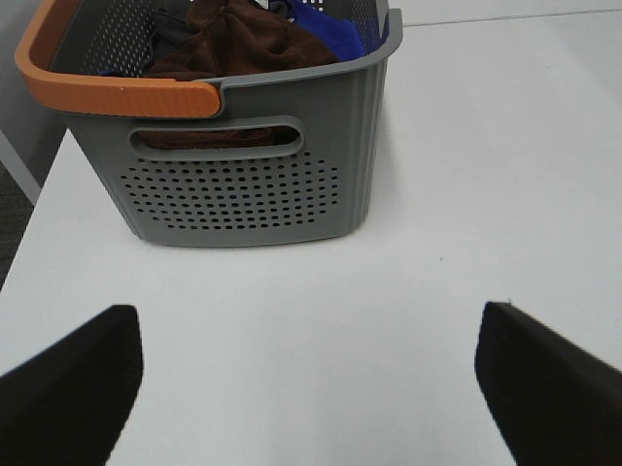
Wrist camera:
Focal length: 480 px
Please give the horizontal and the vertical move that line up the jaws with the dark brown towel located at <238, 45>.
It needs 5.8 cm left and 5.9 cm up.
Measure the sideways offset of the grey perforated basket located at <244, 183> from the jaws.
That's 4.7 cm left.
How far ahead, along the approach direction, is the grey perforated basket located at <244, 183> from the gripper fingers?
About 25.4 cm along the axis.
